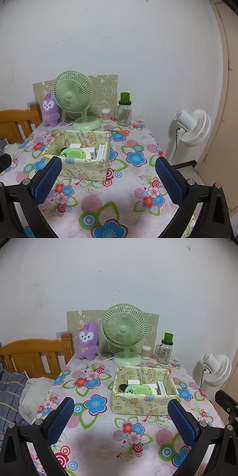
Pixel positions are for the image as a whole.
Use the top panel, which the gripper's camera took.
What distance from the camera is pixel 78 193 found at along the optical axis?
258 millimetres

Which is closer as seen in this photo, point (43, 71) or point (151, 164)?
point (151, 164)

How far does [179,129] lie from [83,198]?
2.368 feet

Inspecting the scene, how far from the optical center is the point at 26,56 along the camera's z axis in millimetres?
493

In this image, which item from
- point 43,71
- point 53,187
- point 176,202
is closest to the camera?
point 176,202

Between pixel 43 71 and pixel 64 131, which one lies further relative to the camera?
pixel 43 71

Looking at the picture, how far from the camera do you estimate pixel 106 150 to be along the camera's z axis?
31.0 cm

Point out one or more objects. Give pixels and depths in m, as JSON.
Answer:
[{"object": "green desk fan", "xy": [74, 99], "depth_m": 0.475}, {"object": "green lid", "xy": [125, 97], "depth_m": 0.588}, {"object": "purple plush", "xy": [50, 110], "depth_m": 0.598}, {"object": "green panda speaker", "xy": [73, 153], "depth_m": 0.336}, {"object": "white floor fan", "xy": [191, 124], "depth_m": 0.655}, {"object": "pale yellow fabric box", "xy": [83, 168], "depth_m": 0.280}]

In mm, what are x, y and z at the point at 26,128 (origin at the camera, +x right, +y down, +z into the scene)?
(-742, 67, 679)

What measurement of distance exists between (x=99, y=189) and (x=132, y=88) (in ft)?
2.00

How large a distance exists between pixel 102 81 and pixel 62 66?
283 millimetres

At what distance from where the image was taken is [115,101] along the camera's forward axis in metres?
0.74

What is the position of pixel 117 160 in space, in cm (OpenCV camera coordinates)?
(-0.2, 15.3, 40.0)

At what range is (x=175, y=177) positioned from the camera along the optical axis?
7.2 centimetres

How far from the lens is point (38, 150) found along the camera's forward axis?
406 mm

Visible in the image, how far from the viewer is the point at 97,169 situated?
0.28 m

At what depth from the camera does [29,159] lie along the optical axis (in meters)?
0.35

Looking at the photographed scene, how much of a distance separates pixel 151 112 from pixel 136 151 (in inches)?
16.91
